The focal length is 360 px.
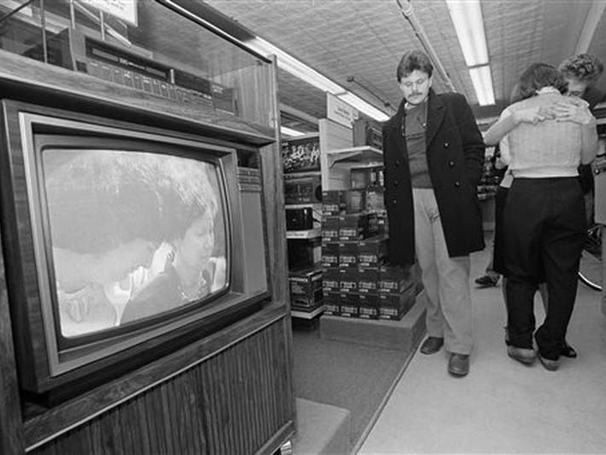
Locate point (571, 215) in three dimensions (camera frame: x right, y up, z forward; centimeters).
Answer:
(121, 5, 159)

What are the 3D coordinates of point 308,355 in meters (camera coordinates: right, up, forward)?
(0.03, -0.75, 2.12)

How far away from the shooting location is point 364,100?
6764 mm

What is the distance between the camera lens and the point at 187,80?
0.93 meters

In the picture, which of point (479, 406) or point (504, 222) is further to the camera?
point (504, 222)

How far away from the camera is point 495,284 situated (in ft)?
11.1

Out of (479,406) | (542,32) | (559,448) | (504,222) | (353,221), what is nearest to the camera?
(559,448)

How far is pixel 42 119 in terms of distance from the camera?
52 centimetres

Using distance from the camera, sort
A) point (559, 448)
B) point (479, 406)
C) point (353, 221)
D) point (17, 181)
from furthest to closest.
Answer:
point (353, 221) → point (479, 406) → point (559, 448) → point (17, 181)

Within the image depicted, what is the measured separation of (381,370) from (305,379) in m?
0.39

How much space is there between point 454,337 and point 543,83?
1.28m

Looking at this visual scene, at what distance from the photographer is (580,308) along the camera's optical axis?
8.48 feet

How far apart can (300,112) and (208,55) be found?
22.0ft

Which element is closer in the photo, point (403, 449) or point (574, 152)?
point (403, 449)

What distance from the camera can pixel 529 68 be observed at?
67.7 inches

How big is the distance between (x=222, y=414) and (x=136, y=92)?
2.26 ft

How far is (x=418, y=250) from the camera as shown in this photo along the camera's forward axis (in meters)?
1.89

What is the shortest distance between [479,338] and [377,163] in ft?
5.43

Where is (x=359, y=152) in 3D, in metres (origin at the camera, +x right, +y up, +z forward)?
(0.40, 0.53, 2.56)

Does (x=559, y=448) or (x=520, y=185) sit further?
(x=520, y=185)

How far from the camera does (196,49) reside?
3.72 ft

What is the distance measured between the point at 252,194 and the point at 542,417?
1402mm

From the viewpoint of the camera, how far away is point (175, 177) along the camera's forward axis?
2.49ft
